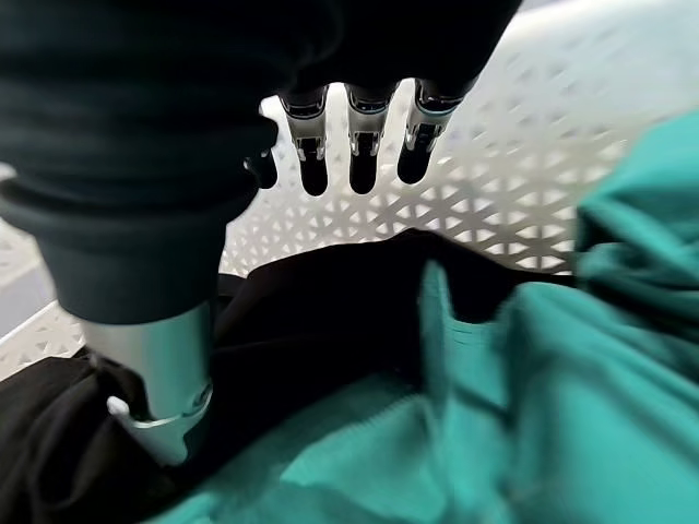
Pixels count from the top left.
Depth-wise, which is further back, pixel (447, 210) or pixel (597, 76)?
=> The farther one is pixel (447, 210).
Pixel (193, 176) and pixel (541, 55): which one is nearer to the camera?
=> Pixel (193, 176), by the look of it.
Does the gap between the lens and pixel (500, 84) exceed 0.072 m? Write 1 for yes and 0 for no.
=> 1
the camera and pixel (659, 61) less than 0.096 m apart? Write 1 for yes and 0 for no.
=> 0
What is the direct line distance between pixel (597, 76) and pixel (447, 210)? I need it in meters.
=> Somewhere around 0.095 m.
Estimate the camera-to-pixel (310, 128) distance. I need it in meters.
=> I'd estimate 0.156 m.
